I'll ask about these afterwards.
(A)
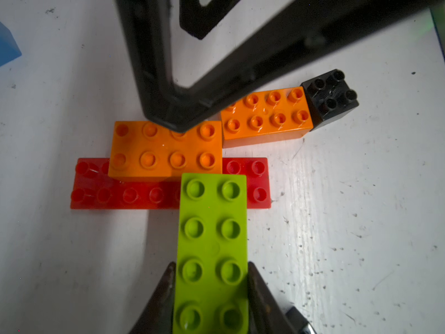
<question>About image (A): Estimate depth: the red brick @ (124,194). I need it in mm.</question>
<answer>Estimated at 115 mm.</answer>
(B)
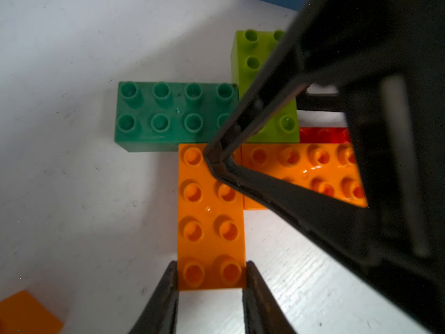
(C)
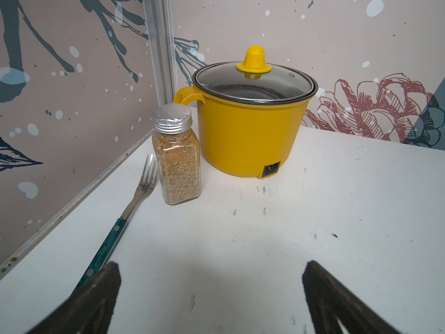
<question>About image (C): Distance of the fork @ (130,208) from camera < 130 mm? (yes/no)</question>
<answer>No.</answer>
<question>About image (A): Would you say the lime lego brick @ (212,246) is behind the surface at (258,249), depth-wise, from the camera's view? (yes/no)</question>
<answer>No.</answer>
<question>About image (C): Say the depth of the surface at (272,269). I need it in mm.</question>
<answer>Roughly 201 mm.</answer>
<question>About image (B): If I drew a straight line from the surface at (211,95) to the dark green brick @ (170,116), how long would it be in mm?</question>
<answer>Straight line: 24 mm.</answer>
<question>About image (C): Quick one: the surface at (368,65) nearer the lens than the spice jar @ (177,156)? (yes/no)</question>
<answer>No.</answer>
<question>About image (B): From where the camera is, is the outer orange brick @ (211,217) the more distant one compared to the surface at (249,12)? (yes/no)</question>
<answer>No.</answer>
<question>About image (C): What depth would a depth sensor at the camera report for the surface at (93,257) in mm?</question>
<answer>Estimated at 188 mm.</answer>
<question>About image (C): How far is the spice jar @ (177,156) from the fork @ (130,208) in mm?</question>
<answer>Looks like 101 mm.</answer>
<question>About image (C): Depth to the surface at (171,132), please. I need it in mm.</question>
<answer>188 mm, roughly.</answer>
